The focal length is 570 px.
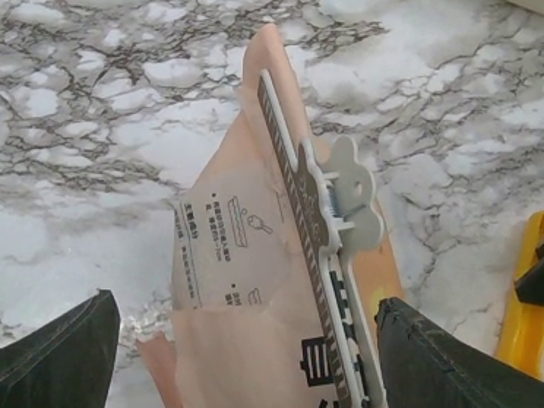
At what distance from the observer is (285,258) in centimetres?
24.4

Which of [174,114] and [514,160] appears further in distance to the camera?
[514,160]

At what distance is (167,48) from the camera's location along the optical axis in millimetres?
410

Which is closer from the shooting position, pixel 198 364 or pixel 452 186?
pixel 198 364

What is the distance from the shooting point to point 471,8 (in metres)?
0.460

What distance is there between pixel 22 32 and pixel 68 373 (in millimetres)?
348

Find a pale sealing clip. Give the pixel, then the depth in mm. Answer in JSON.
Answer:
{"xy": [325, 261], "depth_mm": 209}

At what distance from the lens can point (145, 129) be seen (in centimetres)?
38.9

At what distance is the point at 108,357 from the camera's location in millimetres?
143

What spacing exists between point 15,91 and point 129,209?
11.2 centimetres

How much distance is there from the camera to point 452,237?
1.306ft

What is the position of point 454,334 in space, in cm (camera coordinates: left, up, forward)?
(-12.1, -8.7, 37.7)

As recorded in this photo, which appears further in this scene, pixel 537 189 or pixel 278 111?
pixel 537 189

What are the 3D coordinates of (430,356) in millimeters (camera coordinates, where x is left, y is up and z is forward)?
(-29, -28, 103)

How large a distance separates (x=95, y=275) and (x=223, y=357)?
0.146 metres

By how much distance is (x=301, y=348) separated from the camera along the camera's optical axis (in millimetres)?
221

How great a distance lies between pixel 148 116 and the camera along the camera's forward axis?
1.288 ft

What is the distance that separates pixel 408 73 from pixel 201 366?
0.281 m
